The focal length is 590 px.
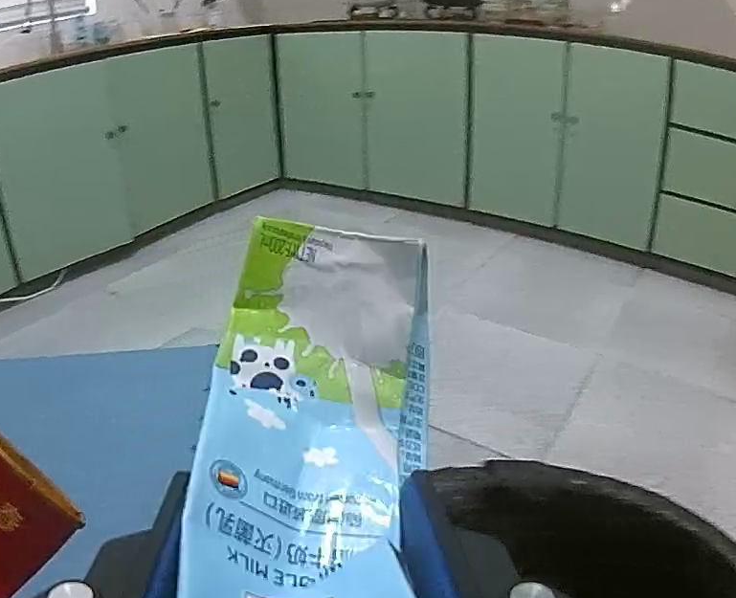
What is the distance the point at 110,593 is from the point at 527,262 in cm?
193.4

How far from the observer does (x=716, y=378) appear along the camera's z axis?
130.7 cm

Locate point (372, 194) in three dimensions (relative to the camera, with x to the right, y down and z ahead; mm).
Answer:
(24, -436, 2433)

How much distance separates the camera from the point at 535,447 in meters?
1.12

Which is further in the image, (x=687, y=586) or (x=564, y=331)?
(x=564, y=331)

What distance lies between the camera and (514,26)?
1.81 meters

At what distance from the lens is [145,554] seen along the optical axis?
84 millimetres

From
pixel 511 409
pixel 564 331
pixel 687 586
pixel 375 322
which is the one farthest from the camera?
pixel 564 331

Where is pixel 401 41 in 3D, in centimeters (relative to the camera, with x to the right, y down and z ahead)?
(14.3, -96.8, 206.2)

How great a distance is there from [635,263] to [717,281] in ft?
0.99

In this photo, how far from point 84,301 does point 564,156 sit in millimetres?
1659

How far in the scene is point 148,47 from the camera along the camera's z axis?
1.87m

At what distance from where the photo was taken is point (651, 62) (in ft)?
5.23

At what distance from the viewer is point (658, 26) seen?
1.93 metres

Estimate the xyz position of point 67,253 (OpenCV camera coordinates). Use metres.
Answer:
(-1.019, -0.172, 1.818)

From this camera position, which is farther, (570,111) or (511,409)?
(570,111)

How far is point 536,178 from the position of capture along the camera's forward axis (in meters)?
2.00

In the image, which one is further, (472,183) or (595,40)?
(472,183)

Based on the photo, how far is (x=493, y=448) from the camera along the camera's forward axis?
1.12 metres

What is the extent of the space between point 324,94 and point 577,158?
3.499 feet

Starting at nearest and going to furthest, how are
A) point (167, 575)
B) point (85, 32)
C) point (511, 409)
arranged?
point (167, 575)
point (511, 409)
point (85, 32)

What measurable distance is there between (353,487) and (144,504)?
0.27 metres

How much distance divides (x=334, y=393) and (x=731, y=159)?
1.90m
